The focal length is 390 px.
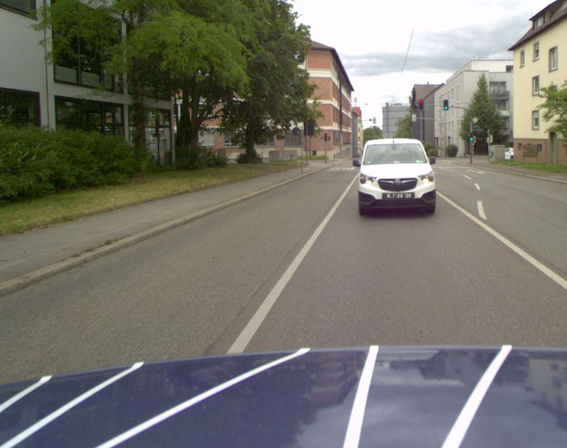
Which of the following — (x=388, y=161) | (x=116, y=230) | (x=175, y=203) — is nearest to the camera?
(x=116, y=230)

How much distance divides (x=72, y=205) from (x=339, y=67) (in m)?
59.2

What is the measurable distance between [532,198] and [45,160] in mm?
14309

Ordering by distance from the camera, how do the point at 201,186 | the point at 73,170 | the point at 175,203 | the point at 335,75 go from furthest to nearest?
the point at 335,75
the point at 201,186
the point at 73,170
the point at 175,203

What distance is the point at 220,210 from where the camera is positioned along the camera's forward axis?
37.3ft

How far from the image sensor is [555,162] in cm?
2599

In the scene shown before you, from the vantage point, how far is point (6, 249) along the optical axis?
792cm

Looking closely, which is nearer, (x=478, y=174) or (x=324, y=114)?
(x=478, y=174)

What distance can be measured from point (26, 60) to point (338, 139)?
4971 centimetres

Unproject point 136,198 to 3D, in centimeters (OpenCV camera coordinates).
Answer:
(-410, -86, 1298)

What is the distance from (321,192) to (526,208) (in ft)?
24.8

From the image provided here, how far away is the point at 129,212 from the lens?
37.1 ft

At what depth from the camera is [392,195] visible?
8215 mm

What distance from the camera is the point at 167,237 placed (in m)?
8.72

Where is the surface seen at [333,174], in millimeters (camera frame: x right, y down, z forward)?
(3372, -3130, 25149)

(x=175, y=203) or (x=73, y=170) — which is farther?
(x=73, y=170)

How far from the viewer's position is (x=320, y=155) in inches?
2172

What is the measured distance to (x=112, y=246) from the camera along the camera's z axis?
25.5 feet

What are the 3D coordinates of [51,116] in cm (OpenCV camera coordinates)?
(-854, -428, 1701)

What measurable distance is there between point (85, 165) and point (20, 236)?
591 cm

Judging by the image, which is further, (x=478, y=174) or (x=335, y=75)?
(x=335, y=75)

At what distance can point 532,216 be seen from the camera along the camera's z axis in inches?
335

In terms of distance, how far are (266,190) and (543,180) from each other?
44.2ft
